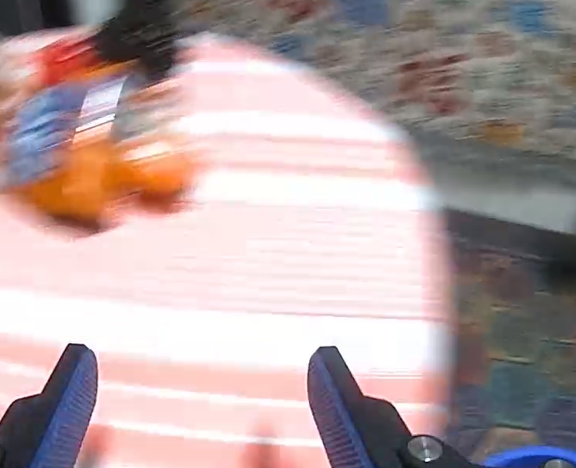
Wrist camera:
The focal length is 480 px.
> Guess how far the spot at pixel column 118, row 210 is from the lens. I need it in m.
Around 0.269 meters.
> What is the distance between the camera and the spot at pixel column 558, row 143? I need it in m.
Roughly 0.746 meters.
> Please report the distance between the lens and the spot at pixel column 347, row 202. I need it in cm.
29.2 centimeters.
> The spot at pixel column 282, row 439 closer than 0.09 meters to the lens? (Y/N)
N.
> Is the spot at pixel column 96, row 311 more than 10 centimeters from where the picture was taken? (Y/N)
Y.
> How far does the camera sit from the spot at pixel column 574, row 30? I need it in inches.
It's 24.1 inches away.
